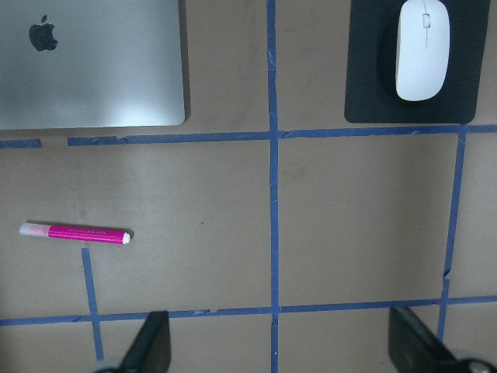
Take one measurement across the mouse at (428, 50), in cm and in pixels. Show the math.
True size ≈ 6.1 cm
Edges: (397, 49), (449, 51)
Size in pixels = √((449 - 397)² + (51 - 49)²) = 52 px
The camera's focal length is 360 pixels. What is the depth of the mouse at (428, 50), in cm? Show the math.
Distance from the camera = focal length · true size / size in pixels = 360 · 6.1 / 52 = 42.2 cm
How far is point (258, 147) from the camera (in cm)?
44.3
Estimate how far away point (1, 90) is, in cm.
40.9
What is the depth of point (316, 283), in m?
0.490
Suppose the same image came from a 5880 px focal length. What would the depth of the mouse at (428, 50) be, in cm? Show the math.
Distance from the camera = focal length · true size / size in pixels = 5880 · 6.1 / 52 = 689.8 cm
